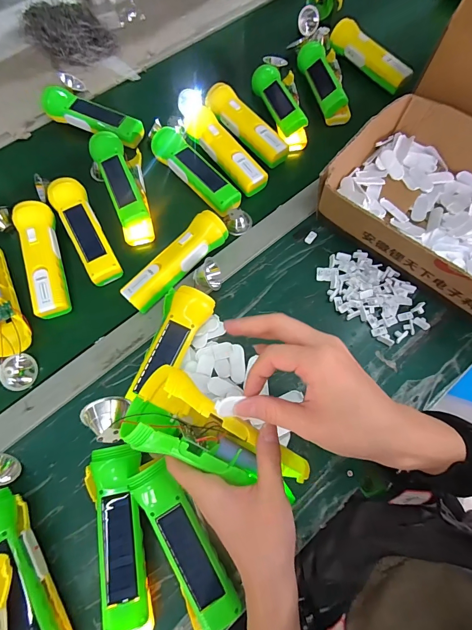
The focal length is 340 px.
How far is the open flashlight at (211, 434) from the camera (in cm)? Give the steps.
Edges: (152, 373), (303, 482)
Real size ≈ 15.5 cm
Apparent size = √((303 - 152)² + (482 - 373)²) = 186 px
Depth = focal length × real size / apparent size = 340 × 15.5 / 186 = 28.3 cm
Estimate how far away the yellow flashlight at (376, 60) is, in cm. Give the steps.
Edges: (333, 27), (401, 85)
Real size ≈ 16.0 cm
Apparent size = √((401 - 333)² + (85 - 27)²) = 89 px
Depth = focal length × real size / apparent size = 340 × 16.0 / 89 = 61.1 cm
